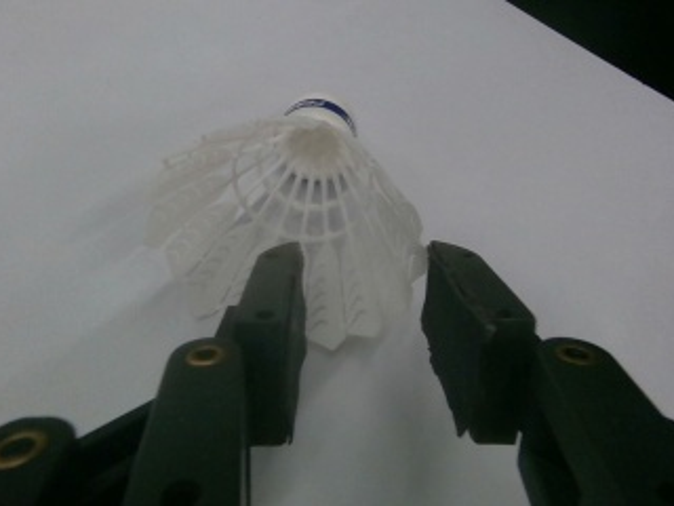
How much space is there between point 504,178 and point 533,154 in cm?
2.5

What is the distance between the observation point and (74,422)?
9.8 centimetres

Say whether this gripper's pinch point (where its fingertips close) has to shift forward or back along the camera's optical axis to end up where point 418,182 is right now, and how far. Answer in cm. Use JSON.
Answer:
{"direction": "forward", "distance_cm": 5.5}

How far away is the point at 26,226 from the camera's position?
119mm

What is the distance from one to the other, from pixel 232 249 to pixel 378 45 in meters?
0.141

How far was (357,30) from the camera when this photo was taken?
213 millimetres

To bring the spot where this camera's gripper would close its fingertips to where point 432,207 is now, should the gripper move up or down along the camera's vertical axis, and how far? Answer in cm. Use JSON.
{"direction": "up", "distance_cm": 2.4}

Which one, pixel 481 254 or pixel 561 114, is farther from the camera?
pixel 561 114

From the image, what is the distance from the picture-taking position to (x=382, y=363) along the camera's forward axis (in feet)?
0.413

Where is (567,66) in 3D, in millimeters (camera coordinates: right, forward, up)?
(123, 247, 100)

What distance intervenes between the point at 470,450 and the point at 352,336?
4.2 centimetres

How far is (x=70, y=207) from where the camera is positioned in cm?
12.5

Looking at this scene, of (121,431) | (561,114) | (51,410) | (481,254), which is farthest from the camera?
(561,114)

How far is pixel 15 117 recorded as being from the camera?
0.448 feet

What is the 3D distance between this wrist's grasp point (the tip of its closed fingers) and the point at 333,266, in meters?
0.008

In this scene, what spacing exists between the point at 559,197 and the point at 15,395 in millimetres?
190

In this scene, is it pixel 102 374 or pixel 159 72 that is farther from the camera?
pixel 159 72

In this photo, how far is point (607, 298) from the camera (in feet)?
0.533

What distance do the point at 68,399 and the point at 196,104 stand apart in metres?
0.105

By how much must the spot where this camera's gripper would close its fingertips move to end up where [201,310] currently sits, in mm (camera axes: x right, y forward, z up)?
(-41, 5, -8)

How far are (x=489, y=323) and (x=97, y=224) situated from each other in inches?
4.21

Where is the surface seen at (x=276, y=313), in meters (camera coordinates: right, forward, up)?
(-0.010, 0.073, -0.010)

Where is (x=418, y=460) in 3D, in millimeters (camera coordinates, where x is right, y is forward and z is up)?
(20, 115, -52)

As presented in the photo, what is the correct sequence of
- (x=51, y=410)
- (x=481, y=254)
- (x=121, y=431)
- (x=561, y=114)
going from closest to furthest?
(x=121, y=431), (x=51, y=410), (x=481, y=254), (x=561, y=114)

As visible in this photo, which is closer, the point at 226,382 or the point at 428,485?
the point at 226,382

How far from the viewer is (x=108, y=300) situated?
0.115m

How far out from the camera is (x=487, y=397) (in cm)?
7.3
